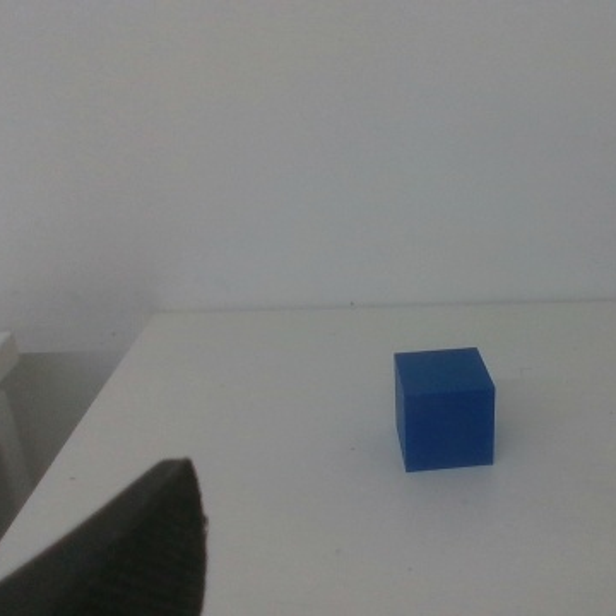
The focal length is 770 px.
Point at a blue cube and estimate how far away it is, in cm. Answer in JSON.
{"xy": [442, 377], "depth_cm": 45.3}
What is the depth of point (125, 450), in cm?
48.3
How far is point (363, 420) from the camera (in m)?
0.51
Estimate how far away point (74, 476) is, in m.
0.46
